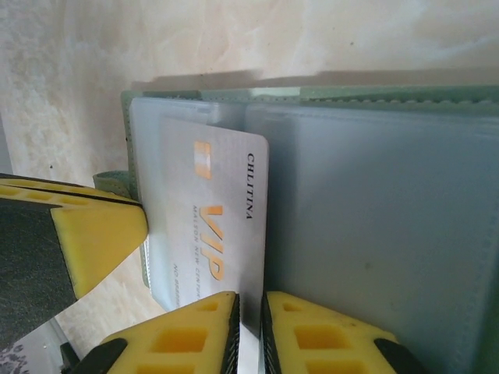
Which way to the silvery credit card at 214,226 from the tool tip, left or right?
Left

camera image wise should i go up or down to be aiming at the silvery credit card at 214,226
Up

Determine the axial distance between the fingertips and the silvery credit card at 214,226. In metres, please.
About 0.016 m

